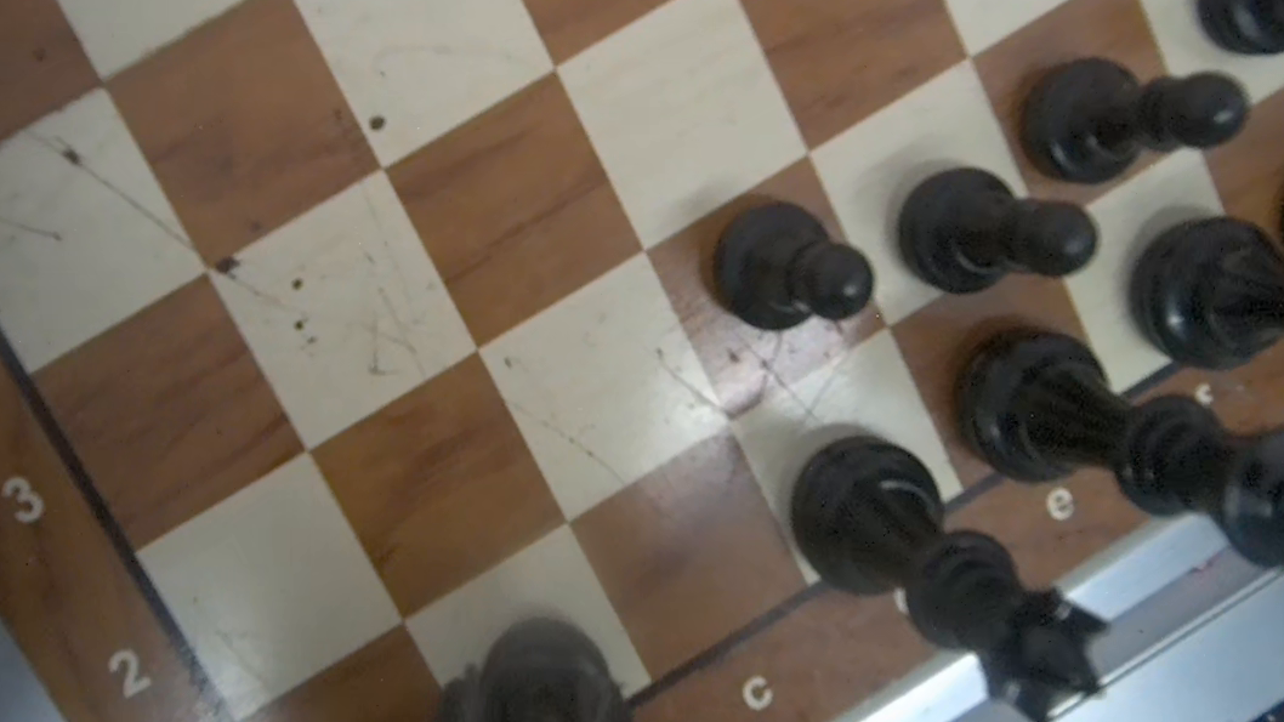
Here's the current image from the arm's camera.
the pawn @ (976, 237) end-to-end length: 2.3 cm.
